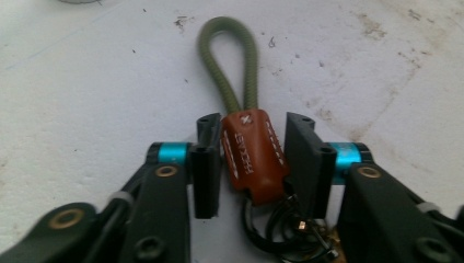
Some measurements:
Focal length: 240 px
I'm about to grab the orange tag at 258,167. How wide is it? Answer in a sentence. My estimate is 21 millimetres.
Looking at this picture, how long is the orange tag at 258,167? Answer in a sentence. My estimate is 37 millimetres.
